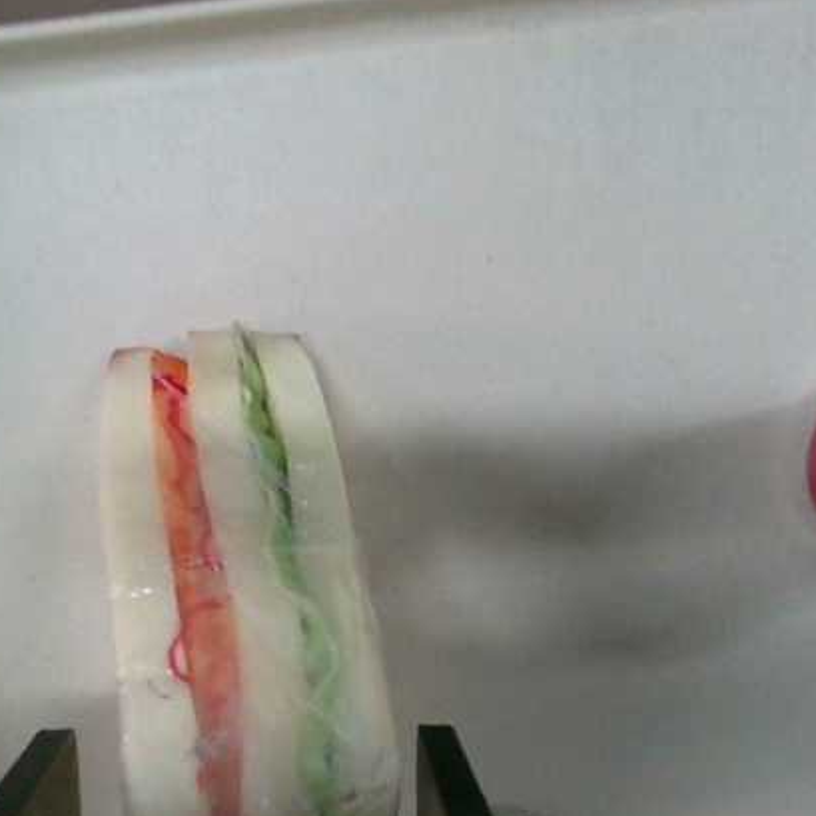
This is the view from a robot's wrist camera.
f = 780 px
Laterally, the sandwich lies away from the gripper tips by 0.3 cm right.
